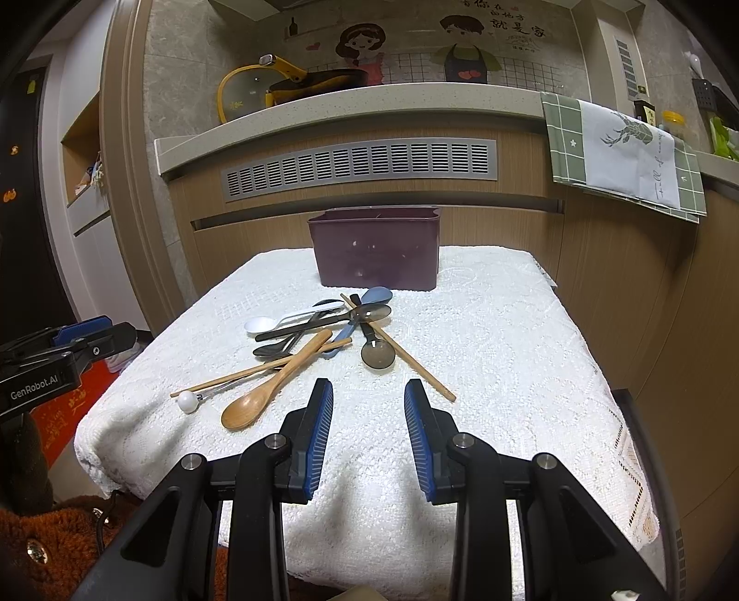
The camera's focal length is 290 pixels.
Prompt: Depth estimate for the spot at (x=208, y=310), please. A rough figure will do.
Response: 41 cm

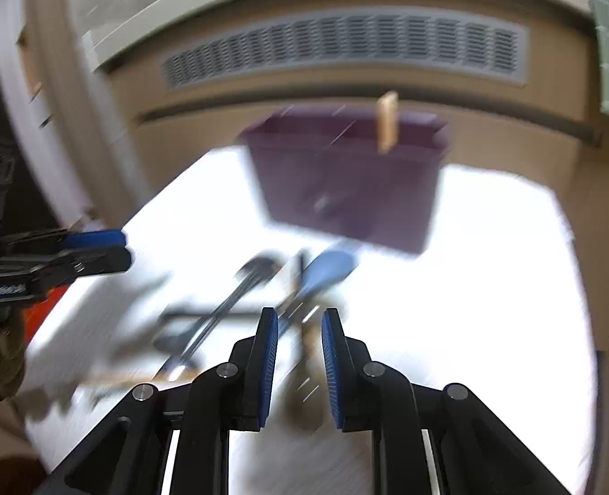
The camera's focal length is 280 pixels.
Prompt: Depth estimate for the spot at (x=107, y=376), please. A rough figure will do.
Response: 19 cm

